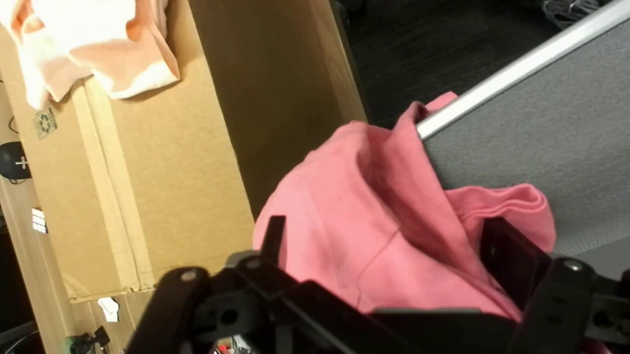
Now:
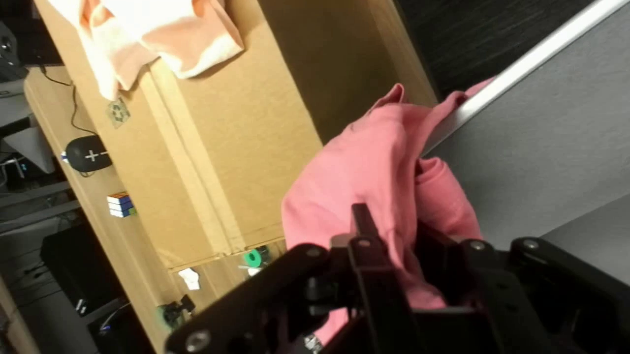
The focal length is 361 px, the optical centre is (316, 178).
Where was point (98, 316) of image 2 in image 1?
[4, 341]
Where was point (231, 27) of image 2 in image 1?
[169, 56]
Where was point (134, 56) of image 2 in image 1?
[67, 68]
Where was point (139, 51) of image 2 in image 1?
[71, 64]
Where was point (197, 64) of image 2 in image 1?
[130, 86]
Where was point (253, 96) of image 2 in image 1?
[183, 127]
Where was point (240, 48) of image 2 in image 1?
[175, 78]
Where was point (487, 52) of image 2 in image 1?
hidden
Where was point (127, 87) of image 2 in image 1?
[57, 98]
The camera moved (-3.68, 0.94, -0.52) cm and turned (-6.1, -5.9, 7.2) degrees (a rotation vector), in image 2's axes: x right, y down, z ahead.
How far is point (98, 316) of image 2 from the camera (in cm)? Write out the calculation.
In image 1: (4, 341)
Lens distortion: small
With the camera's turn undone = (4, 341) rotated by (6.1, 5.9, -7.2) degrees = (93, 318)
Parallax in x = 93 − 98 = -5 px, too small to triangulate
Estimated depth ≈ 248.8 cm
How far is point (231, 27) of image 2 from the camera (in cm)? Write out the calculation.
In image 1: (169, 56)
Lens distortion: small
With the camera's turn undone = (169, 56) rotated by (6.1, 5.9, -7.2) degrees = (190, 35)
Parallax in x = 190 − 231 = -41 px
Pixels from centre = 190 − 316 = -126 px
Depth = (focal length × move right − pixels from centre × move ahead) / parallax = (361 × (-3.68) − (-126) × (-0.52)) / (-41) = (-1328.48 − 65.52) / (-41) = -1394 / (-41) = 34.0 cm
